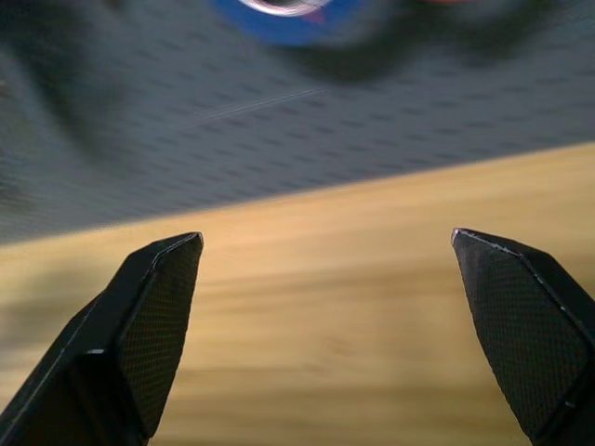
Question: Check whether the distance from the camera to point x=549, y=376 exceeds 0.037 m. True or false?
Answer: true

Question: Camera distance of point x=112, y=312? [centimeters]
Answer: The camera is 6.3 cm from point x=112, y=312.

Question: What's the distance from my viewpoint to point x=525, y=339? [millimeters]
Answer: Close to 72 mm.

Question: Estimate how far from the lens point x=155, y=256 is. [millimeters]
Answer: 76 mm.

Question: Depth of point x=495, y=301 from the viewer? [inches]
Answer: That's 3.3 in.

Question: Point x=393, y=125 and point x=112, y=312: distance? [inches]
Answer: Best guess: 11.6 in.

